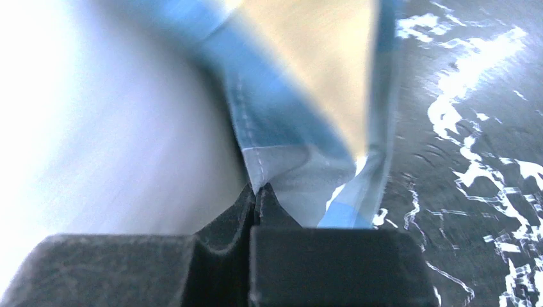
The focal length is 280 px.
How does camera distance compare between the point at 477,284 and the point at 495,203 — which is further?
the point at 477,284

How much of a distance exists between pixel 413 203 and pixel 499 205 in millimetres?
60

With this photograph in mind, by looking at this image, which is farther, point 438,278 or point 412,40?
point 438,278

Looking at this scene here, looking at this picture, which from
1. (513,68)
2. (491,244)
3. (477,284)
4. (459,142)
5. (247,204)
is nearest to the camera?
(247,204)

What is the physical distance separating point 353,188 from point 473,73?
0.118 meters

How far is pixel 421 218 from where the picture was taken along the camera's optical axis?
23.8cm

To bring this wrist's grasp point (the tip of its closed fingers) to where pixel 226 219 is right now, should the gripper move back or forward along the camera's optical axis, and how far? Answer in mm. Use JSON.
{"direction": "back", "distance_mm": 56}

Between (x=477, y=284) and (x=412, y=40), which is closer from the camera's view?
(x=412, y=40)

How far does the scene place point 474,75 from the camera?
0.178 m

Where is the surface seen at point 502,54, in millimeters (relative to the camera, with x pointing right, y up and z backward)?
(141, 63, -169)

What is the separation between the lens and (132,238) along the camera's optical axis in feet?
0.110

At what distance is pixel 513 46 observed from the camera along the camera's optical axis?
0.542 feet

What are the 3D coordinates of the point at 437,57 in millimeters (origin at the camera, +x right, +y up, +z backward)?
(108, 64, -180)

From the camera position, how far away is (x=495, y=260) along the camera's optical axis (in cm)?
23.5

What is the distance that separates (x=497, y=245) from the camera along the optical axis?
0.228 m

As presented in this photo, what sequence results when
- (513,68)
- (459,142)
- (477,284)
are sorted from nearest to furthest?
1. (513,68)
2. (459,142)
3. (477,284)

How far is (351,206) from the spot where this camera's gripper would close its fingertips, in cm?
12.6

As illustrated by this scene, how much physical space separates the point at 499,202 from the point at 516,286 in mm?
92

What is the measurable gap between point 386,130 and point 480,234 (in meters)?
0.123

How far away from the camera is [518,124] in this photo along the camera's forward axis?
18.3cm

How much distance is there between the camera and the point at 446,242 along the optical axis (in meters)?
0.242

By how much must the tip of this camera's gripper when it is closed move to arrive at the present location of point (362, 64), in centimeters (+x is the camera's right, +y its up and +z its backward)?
(7.0, 8.1, -4.1)

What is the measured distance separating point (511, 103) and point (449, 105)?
35 mm

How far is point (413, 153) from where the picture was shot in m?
0.214

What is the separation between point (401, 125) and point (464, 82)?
4.7cm

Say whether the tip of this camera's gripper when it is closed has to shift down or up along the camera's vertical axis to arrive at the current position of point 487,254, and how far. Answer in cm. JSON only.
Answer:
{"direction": "down", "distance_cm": 6.7}

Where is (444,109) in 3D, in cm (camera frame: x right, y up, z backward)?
(12.0, 3.3, -19.3)
